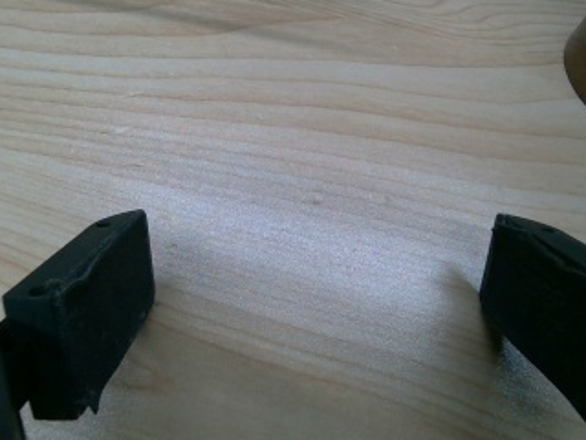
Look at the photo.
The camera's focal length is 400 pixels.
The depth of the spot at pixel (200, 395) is 90 mm.
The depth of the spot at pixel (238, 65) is 136 mm.
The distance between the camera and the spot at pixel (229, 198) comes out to 113 mm.
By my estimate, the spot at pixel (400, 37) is 144 mm from the camera.
